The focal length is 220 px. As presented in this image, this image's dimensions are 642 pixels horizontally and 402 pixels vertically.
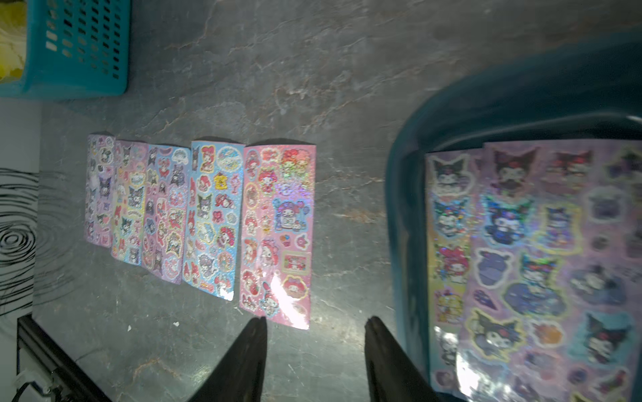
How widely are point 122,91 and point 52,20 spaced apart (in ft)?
0.305

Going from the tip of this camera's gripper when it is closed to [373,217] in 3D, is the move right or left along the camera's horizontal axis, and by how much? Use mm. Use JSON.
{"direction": "right", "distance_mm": 50}

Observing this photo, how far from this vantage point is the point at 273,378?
24.2cm

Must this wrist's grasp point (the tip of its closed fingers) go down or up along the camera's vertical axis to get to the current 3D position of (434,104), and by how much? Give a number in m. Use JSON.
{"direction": "up", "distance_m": 0.096}

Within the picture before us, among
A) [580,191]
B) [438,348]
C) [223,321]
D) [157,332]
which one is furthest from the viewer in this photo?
[157,332]

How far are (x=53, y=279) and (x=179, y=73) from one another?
0.506 meters

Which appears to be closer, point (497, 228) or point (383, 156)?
point (497, 228)

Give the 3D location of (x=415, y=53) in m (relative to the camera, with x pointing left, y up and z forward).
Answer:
(-0.081, 0.109, 0.178)

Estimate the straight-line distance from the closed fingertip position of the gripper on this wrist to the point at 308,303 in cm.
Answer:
13.4

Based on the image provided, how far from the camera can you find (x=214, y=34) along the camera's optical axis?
266 millimetres

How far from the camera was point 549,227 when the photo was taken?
5.47 inches

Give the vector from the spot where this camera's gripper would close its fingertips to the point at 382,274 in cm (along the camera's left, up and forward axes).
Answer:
(-5.7, -0.9, 9.7)

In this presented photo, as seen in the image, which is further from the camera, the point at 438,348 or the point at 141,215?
the point at 141,215

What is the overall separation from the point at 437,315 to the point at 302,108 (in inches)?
7.99

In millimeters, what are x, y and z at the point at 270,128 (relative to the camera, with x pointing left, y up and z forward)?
(47, 70, 237)

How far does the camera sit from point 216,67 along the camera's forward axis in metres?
0.265

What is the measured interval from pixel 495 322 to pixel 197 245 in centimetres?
30.0

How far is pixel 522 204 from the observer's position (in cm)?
14.3

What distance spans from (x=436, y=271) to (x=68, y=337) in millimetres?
670

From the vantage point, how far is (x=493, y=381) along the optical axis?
154mm

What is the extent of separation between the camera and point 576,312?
0.137 m

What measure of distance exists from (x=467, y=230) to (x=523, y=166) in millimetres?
50

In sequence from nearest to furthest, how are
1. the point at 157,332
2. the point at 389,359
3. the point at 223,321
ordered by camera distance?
the point at 389,359, the point at 223,321, the point at 157,332

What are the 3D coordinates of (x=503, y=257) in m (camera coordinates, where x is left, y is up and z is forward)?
(-0.126, -0.036, 0.150)

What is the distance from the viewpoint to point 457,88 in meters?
0.110

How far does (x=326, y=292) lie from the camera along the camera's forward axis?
0.705 ft

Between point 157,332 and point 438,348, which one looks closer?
point 438,348
